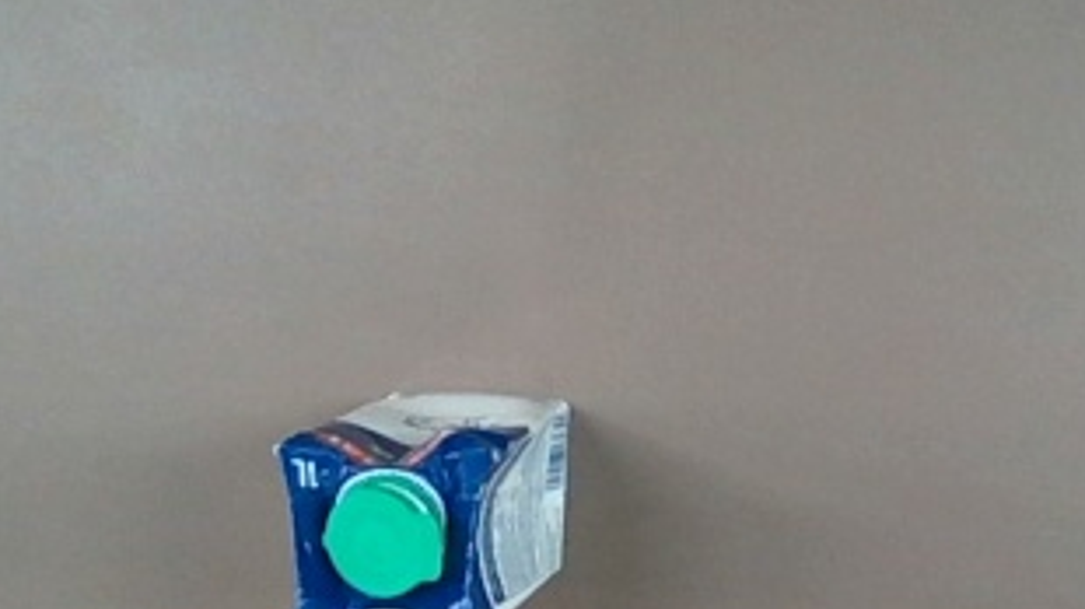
In this image, is the green cap at (390, 519) narrower than 1 centimetre? True or false? -> False.
